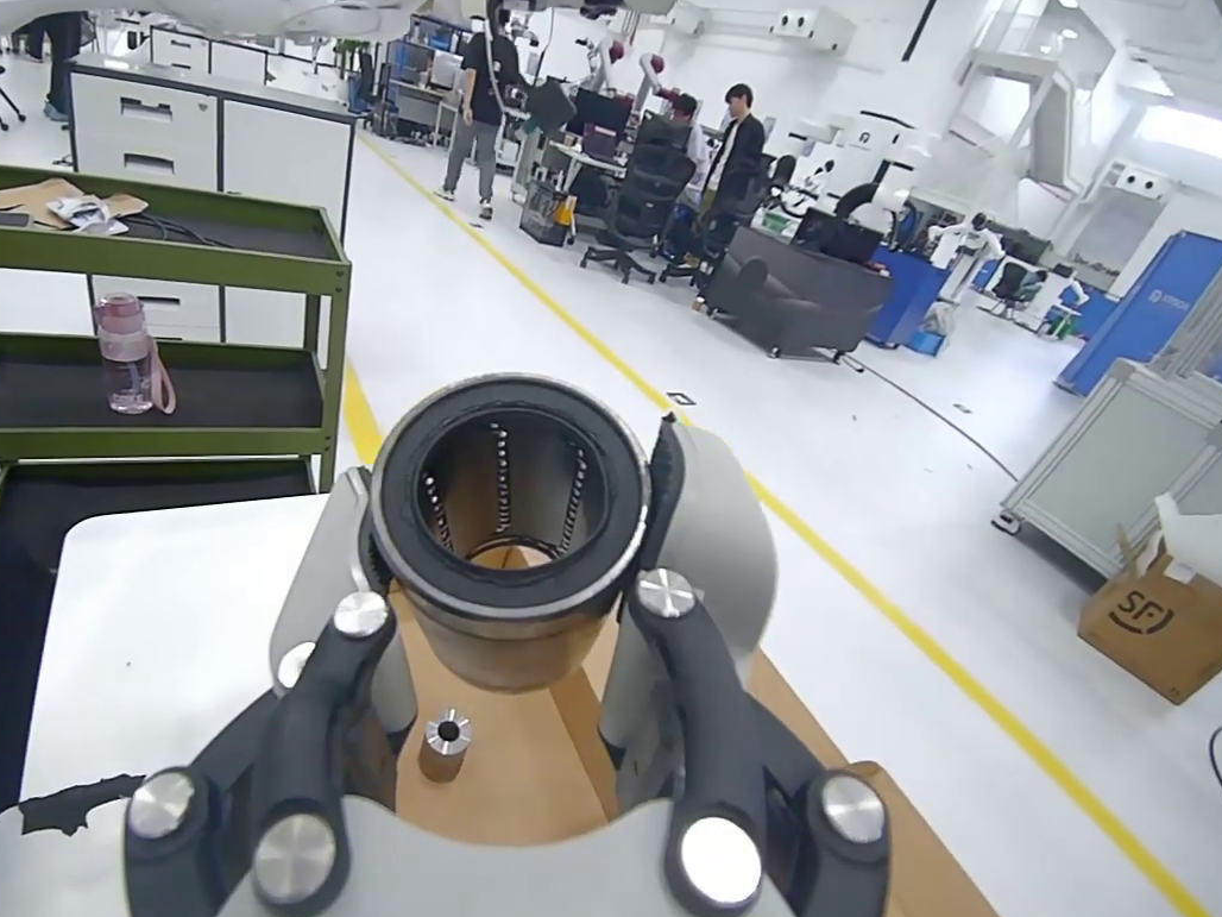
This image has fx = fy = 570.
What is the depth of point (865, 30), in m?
4.957
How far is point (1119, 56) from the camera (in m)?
4.000
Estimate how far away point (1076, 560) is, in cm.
216.3
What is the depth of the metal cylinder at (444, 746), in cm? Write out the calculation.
Physical span ≈ 6.1 cm
Opposite edges: (433, 781), (457, 709)
Apparent span = √((457 − 433)² + (781 − 709)²) = 76 px
Depth = focal length × physical span ÷ apparent span = 570 × 6.1 ÷ 76 = 45.8 cm
